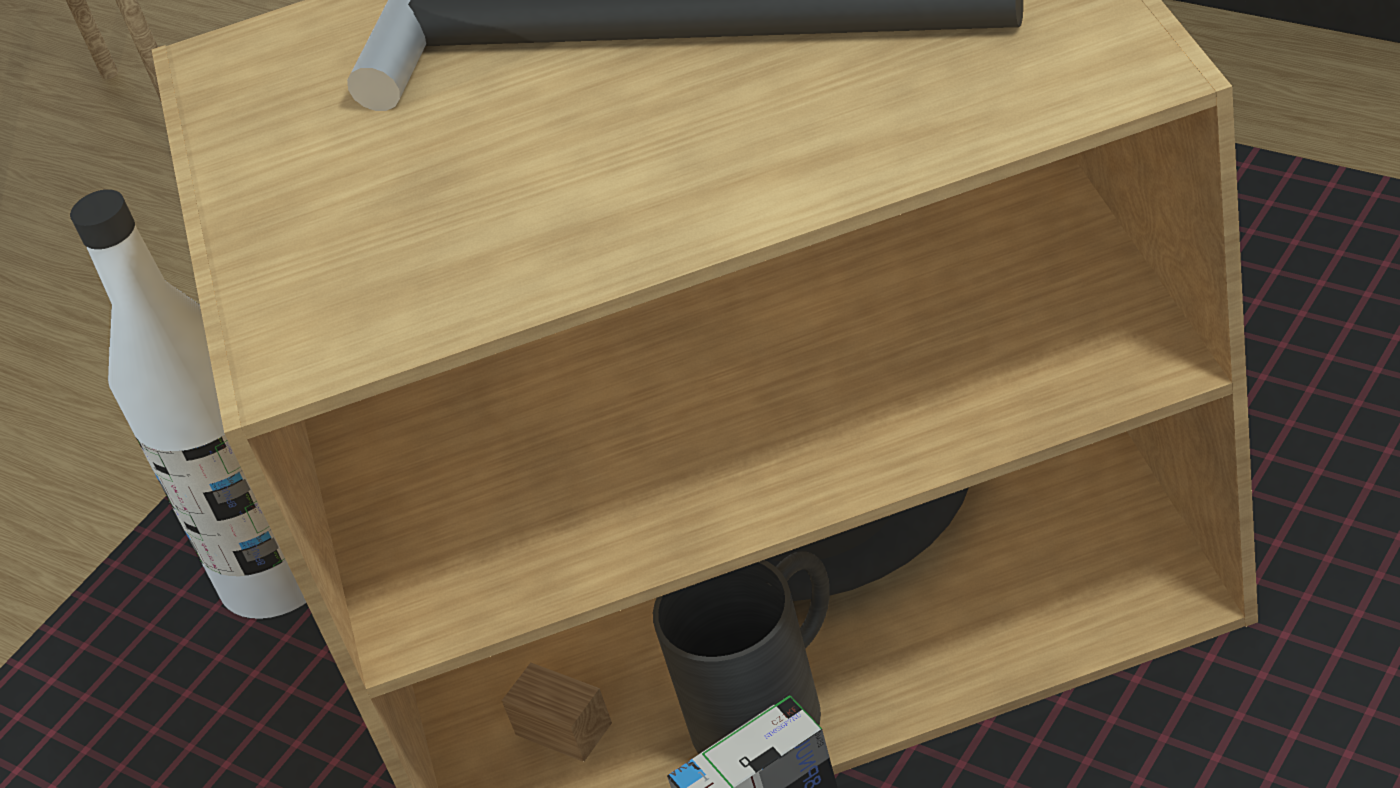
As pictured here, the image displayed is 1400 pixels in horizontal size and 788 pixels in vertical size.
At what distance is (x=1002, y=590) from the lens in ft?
4.309

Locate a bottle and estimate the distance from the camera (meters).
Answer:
(181, 414), 1.302 meters

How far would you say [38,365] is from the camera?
3.181 meters

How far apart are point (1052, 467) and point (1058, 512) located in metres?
0.036

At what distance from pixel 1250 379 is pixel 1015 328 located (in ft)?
0.871

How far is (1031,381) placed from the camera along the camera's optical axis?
1170mm

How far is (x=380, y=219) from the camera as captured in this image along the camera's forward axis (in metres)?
1.072

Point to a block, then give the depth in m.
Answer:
(557, 711), 1.273 m

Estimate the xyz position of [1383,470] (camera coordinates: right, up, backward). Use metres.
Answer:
(0.394, -0.044, -1.331)

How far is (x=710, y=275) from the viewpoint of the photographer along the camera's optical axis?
1.006m

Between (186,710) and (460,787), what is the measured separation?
199 mm

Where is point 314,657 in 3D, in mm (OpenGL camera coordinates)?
(-232, -159, -1392)

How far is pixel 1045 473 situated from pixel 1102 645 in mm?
136

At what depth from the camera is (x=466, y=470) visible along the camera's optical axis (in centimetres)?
120.6

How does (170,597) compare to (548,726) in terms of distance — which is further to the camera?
(170,597)

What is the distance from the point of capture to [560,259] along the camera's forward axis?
3.365 ft

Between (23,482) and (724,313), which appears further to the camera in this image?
(23,482)

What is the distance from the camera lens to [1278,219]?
4.916 feet

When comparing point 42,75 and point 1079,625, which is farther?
point 42,75
